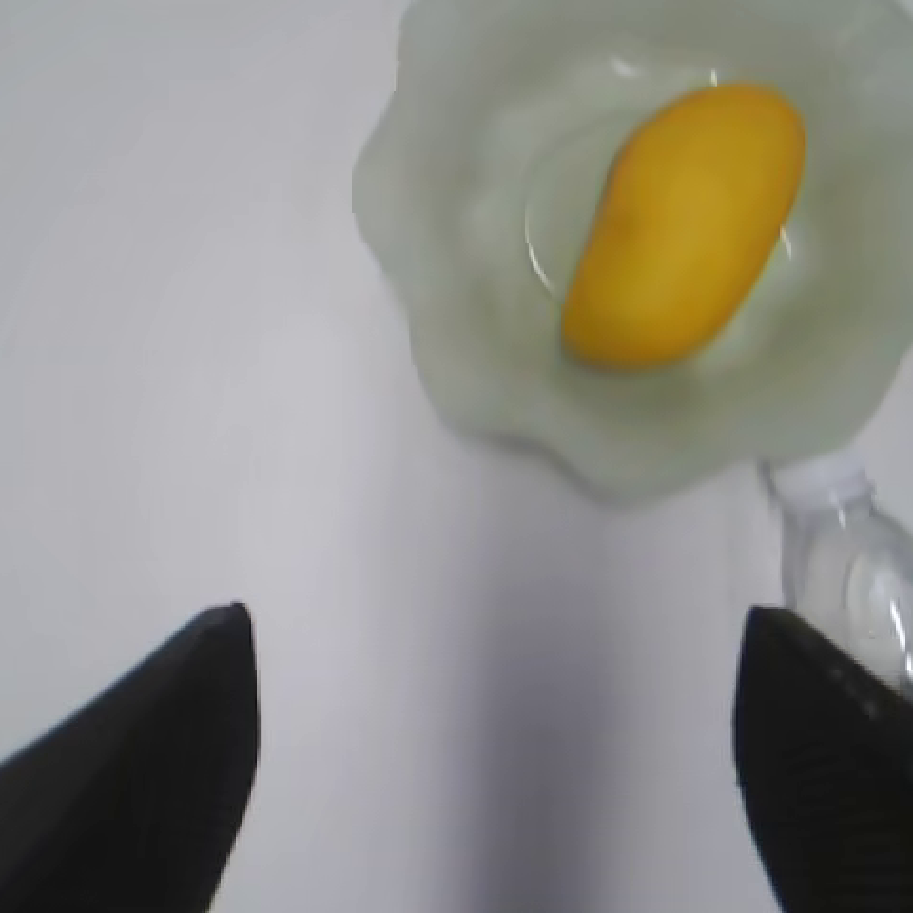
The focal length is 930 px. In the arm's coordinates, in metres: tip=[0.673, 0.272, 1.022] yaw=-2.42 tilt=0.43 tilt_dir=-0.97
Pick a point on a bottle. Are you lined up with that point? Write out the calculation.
Bottle: at (860, 579)
Spot straight below the gripper: (450, 552)
Error right in the picture: about 0.139 m
Error up in the picture: about -0.005 m
Picture right, in the arm's axes = (cos(yaw), sin(yaw)) = (cos(-2.42), sin(-2.42)) = (-0.751, -0.661)
Picture up, in the arm's axes = (-sin(yaw), cos(yaw)) = (0.661, -0.751)
Move = error right * picture right + error up * picture up = 0.139 * (-0.751, -0.661) + (-0.005) * (0.661, -0.751) = (-0.108, -0.088) m
New position = tip + move = (0.673, 0.272) + (-0.108, -0.088) = (0.565, 0.184) m
Length of the move = sqrt((-0.108)^2 + (-0.088)^2) = 0.139 m
Lined up (within 0.02 m)? 0.139 >= 0.02, so no
